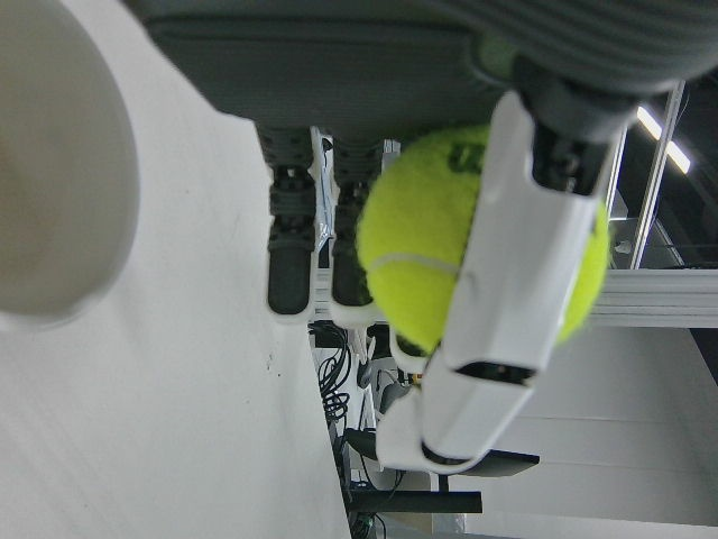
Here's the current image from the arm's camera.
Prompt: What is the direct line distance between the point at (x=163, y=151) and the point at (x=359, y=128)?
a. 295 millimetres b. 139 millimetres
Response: a. 295 millimetres

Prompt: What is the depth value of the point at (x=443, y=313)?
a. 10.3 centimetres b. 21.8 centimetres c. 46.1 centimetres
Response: a. 10.3 centimetres

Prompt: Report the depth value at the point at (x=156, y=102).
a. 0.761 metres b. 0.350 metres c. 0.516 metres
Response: b. 0.350 metres

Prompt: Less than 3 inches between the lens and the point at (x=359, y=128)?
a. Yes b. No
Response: b. No

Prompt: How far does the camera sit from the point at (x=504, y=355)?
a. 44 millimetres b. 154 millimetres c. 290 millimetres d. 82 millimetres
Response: d. 82 millimetres

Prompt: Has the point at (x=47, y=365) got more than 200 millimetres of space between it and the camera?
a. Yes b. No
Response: a. Yes

